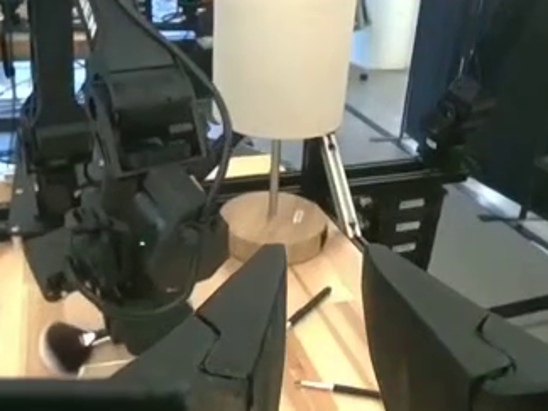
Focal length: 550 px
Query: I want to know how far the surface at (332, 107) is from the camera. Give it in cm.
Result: 62.2 cm
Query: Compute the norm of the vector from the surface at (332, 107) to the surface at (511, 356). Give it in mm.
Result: 574 mm
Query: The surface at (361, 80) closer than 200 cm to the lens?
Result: no
